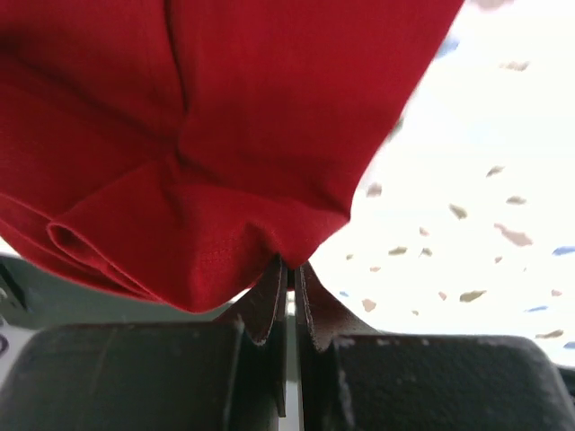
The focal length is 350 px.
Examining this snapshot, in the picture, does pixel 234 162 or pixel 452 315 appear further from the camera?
pixel 452 315

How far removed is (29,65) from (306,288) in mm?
184

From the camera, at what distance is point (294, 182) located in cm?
18.8

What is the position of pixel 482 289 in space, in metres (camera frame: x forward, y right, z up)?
(0.245, 0.131, -0.048)

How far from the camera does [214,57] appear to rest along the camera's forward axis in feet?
0.534

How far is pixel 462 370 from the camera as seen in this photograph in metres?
0.031

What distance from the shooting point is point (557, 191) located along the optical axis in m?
0.189

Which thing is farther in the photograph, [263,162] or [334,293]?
[334,293]

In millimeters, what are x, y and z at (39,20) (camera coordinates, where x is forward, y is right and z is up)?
(167, -122, 96)

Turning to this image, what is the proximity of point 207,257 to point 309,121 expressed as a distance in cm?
8.7

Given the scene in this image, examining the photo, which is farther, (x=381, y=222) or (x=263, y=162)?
(x=381, y=222)

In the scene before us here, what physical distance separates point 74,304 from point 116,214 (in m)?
0.280

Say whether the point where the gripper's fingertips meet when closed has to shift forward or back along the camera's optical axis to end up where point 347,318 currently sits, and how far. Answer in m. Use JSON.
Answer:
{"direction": "back", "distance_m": 0.067}

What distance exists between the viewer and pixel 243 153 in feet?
0.616

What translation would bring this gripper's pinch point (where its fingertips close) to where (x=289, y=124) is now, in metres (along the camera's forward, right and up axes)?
(0.030, -0.001, 0.067)

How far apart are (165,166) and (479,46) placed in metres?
0.155

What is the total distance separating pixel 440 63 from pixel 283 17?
7.4 centimetres

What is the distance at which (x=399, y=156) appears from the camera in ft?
0.632

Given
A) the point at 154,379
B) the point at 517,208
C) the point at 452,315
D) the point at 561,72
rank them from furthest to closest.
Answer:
the point at 452,315, the point at 517,208, the point at 561,72, the point at 154,379

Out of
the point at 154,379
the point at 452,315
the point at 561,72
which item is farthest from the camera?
the point at 452,315

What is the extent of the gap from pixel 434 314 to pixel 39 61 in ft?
0.974

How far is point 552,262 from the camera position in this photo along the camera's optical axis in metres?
0.219

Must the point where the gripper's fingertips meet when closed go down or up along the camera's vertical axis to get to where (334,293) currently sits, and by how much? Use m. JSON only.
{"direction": "down", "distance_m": 0.038}

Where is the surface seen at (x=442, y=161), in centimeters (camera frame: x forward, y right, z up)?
(19.0, 8.0, 3.2)

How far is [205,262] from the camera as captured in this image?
133 millimetres

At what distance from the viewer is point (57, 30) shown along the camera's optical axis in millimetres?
170

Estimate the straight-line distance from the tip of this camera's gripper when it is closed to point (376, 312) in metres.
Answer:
0.157
